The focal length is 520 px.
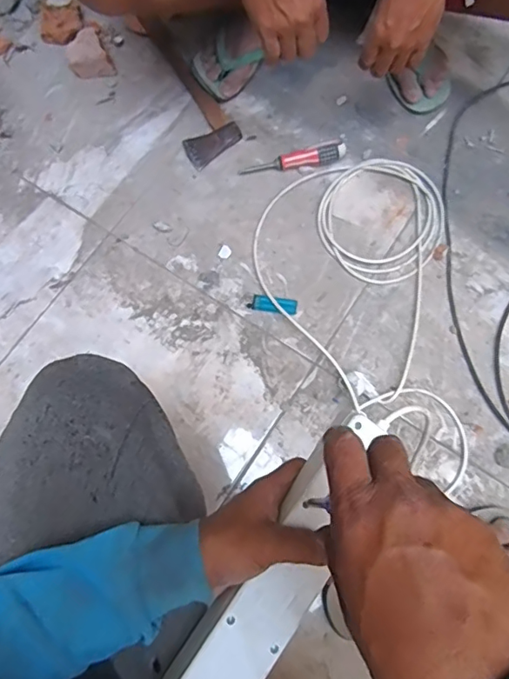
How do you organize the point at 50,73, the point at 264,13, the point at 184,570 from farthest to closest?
the point at 50,73, the point at 264,13, the point at 184,570

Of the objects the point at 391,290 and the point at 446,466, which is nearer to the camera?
the point at 446,466

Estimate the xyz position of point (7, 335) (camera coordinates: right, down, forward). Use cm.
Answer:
(-38.1, -0.7, 80.7)

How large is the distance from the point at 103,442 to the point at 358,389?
17.03 inches

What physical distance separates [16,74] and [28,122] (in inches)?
4.55

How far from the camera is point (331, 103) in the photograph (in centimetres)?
90.6

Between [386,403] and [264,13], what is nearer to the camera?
[264,13]

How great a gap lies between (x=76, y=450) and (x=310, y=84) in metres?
0.789

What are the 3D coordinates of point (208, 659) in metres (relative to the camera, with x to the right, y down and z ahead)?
(-0.033, 0.231, 0.380)

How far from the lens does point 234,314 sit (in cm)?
80.6

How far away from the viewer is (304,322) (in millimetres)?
797

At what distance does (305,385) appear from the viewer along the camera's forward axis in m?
0.772

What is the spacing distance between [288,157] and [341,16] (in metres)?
0.324

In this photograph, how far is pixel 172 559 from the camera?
0.370 meters

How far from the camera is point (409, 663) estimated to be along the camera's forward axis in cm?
20.1

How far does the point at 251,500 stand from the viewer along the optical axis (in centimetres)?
39.9

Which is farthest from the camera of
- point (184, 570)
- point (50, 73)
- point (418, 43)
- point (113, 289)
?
point (50, 73)

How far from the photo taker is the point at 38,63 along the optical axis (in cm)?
93.8

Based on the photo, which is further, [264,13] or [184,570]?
[264,13]

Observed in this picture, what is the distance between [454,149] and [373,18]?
10.81 inches

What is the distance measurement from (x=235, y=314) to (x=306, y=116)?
0.385 m

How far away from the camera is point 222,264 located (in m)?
0.828

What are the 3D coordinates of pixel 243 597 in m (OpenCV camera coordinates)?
(-0.008, 0.190, 0.386)
